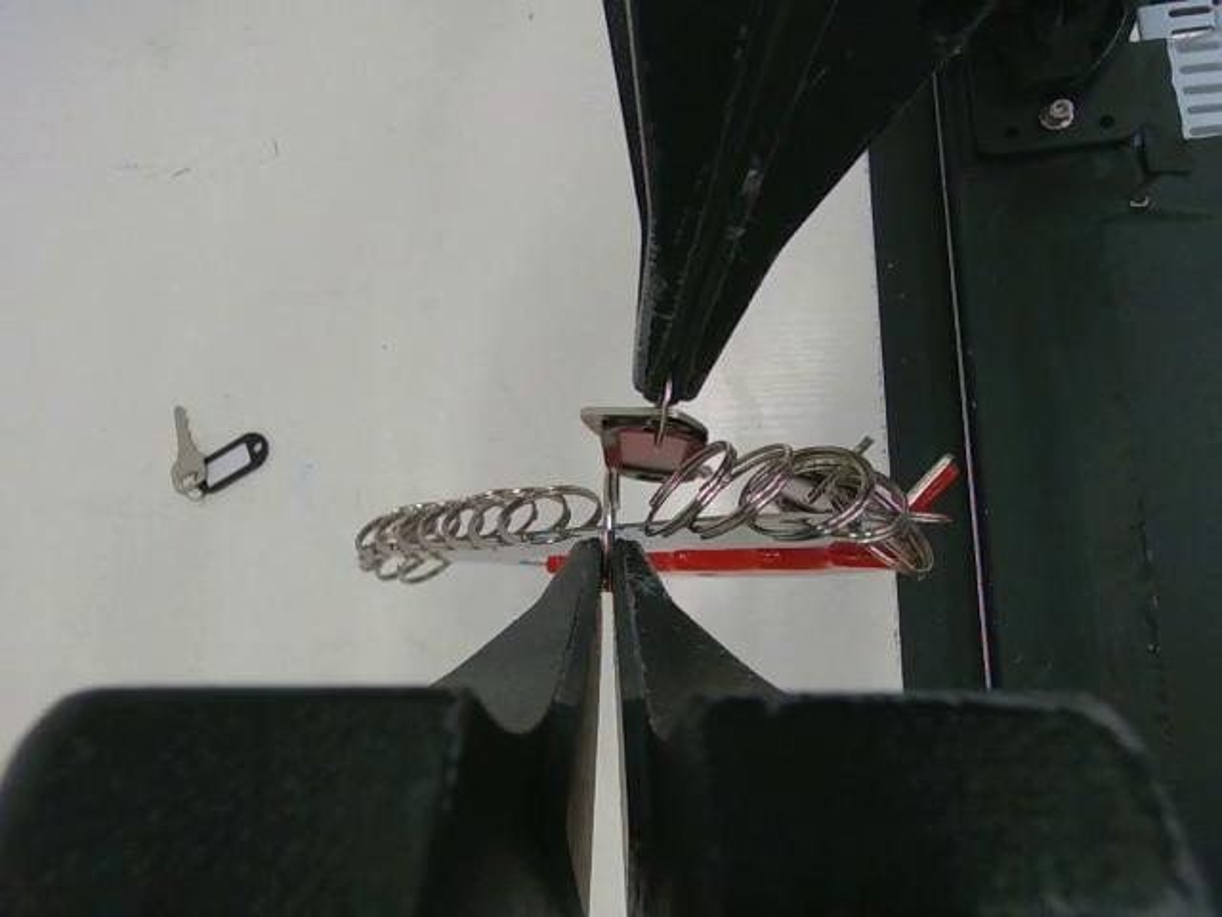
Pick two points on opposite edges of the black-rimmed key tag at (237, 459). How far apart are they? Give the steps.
True size ≈ 4.0 cm
Opposite edges: (207, 477), (266, 442)
Apparent size = √((266 − 207)² + (477 − 442)²) = 69 px
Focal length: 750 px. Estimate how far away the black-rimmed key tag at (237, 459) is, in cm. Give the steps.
Depth = focal length × true size ÷ apparent size = 750 × 4.0 ÷ 69 = 43.5 cm
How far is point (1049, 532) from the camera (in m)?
0.319
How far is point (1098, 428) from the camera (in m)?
0.322
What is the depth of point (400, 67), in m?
0.448
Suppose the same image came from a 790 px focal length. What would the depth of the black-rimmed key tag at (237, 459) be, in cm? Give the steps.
Depth = focal length × true size ÷ apparent size = 790 × 4.0 ÷ 69 = 45.8 cm
